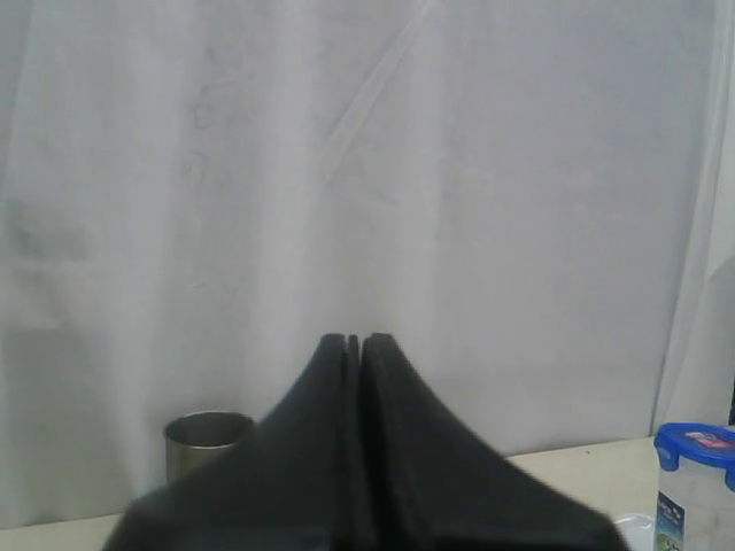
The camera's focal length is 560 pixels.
Operator: Does point [278, 94] appear deeper in the image than point [482, 201]?
Robot: No
Operator: Does point [157, 448] appear deeper in the image than point [589, 92]?
Robot: No
Operator: Does point [133, 241] appear deeper in the image than point [544, 385]?
Robot: No
